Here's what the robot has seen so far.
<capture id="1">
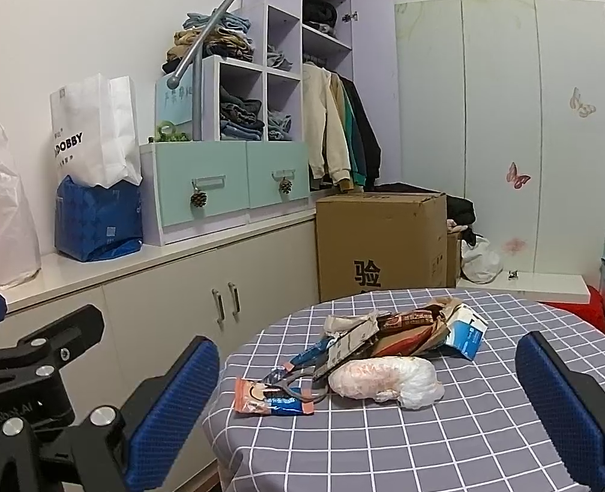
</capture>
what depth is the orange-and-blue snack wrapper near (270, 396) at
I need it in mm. About 389 millimetres.
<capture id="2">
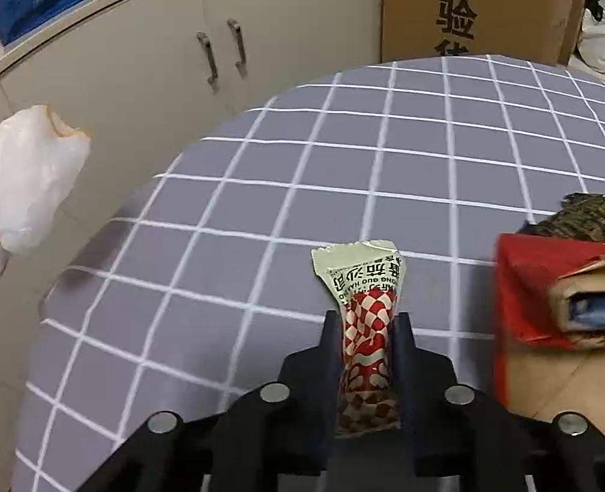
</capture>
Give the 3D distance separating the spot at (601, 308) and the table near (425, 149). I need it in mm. About 134 millimetres.
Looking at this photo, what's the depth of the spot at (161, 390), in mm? About 122 millimetres.
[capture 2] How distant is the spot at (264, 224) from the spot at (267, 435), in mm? About 106 millimetres.
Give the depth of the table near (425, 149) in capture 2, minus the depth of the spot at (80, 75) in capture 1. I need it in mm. -809 millimetres.
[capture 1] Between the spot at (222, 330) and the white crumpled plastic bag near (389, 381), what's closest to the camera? The white crumpled plastic bag near (389, 381).
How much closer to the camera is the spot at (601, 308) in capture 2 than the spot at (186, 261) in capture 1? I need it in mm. 893 millimetres.
